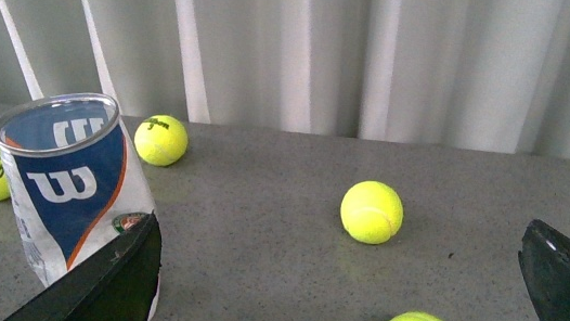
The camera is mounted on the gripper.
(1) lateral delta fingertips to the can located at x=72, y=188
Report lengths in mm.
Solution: left: 152mm
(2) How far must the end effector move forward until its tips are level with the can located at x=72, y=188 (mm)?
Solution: 142mm
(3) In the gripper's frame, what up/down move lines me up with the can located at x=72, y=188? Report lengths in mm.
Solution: down: 97mm
